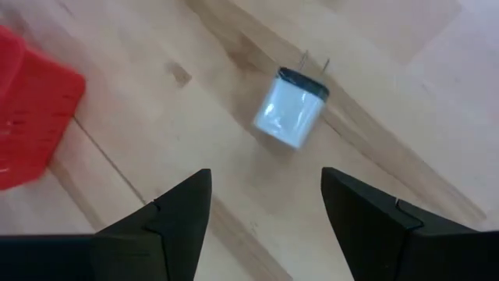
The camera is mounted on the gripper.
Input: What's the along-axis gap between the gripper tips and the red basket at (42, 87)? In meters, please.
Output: 0.063 meters
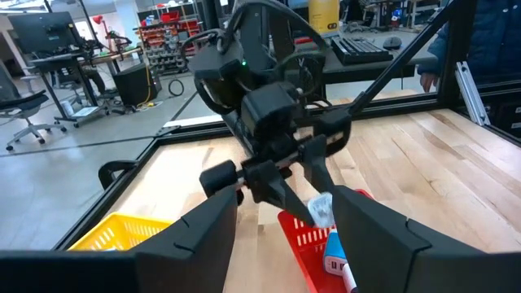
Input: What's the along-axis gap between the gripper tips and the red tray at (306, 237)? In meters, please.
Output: 0.159 meters
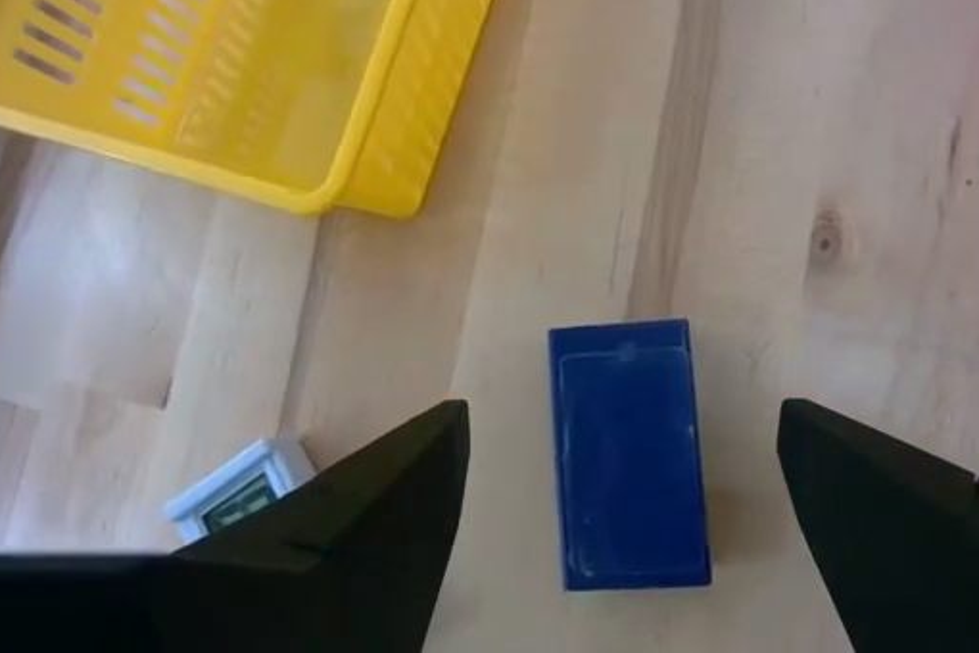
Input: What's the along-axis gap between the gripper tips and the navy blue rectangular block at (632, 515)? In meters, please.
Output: 0.017 meters
